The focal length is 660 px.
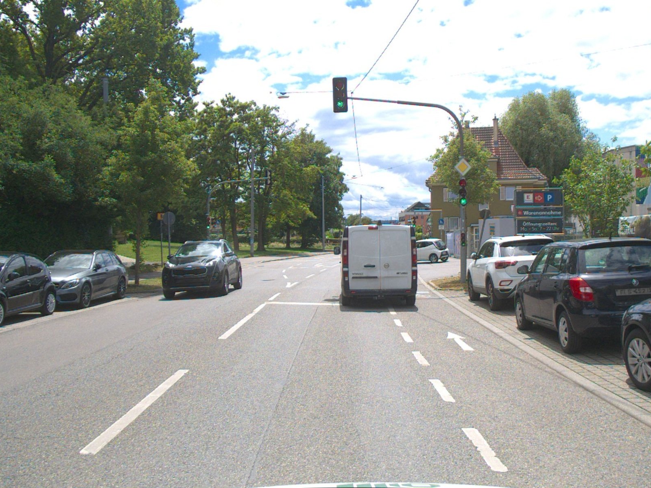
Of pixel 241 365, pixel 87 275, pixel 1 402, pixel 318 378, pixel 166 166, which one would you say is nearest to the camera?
pixel 1 402

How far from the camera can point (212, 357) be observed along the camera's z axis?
8820 mm

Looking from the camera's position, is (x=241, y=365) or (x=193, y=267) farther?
(x=193, y=267)

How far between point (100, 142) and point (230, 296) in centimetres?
896

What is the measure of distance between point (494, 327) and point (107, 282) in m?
11.8

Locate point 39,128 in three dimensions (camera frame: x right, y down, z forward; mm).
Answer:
(-9670, -3741, 22683)

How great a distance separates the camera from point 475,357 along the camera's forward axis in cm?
879

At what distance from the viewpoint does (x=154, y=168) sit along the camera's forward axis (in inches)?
963

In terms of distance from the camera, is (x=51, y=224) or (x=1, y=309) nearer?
(x=1, y=309)

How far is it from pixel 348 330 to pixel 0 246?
14.6 meters

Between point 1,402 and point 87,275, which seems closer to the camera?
point 1,402

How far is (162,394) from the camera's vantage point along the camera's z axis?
262 inches

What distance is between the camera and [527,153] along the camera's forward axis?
2969 inches

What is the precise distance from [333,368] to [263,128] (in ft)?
216

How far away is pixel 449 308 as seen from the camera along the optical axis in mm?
15284

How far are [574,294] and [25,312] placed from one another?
11885 millimetres

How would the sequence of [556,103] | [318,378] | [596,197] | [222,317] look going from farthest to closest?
[556,103], [596,197], [222,317], [318,378]

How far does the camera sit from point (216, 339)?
10.3m

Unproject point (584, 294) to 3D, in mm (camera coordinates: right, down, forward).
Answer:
(3440, 636, 8575)

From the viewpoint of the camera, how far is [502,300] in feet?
46.6

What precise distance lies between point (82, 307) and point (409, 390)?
509 inches

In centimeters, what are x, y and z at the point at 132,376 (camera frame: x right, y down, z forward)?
(-224, 147, 775)

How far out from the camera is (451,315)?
13.9 m
